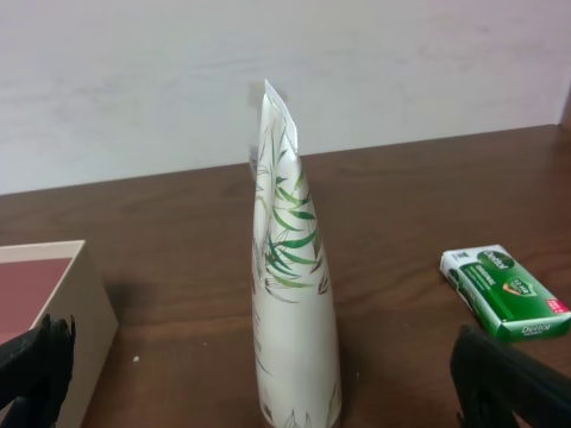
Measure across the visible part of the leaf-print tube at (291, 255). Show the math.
True size ~ 3.2 cm
Edge pixels: (253, 258), (324, 253)
Apparent size = sqrt((324 - 253)**2 + (258 - 253)**2) = 71 px
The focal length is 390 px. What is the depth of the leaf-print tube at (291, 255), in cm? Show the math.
Distance from the camera = focal length * true size / apparent size = 390 * 3.2 / 71 = 17.6 cm
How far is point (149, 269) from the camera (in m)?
0.402
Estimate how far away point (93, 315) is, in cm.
28.9
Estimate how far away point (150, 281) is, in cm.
38.6
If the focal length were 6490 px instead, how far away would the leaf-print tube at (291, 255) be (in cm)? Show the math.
Distance from the camera = focal length * true size / apparent size = 6490 * 3.2 / 71 = 292.5 cm
